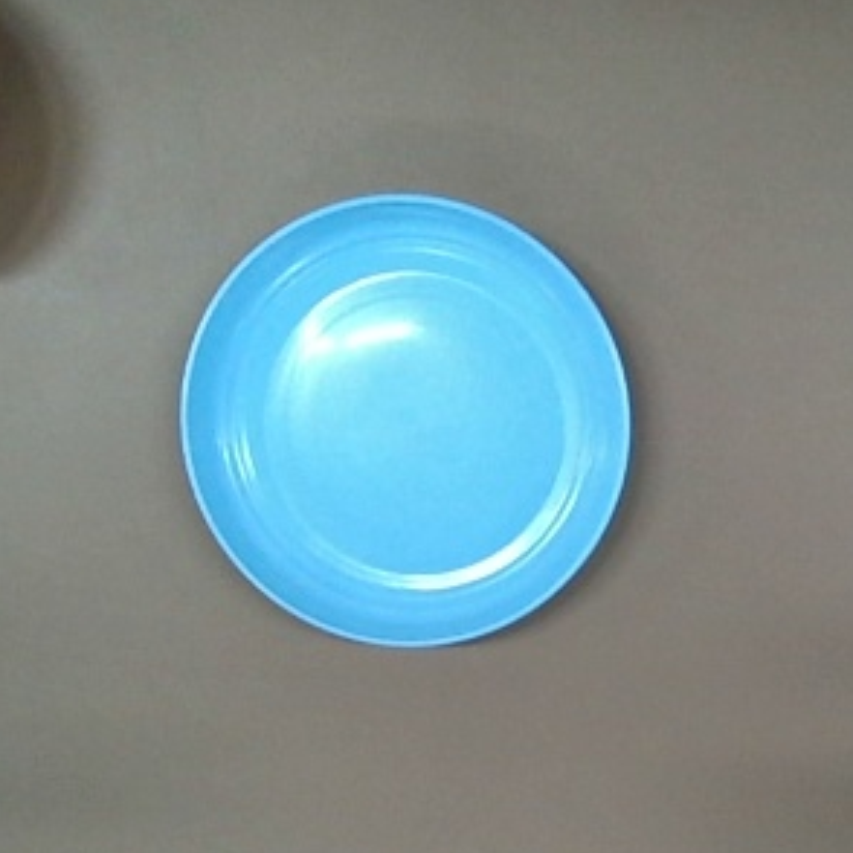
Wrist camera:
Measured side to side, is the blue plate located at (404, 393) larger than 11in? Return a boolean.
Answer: False
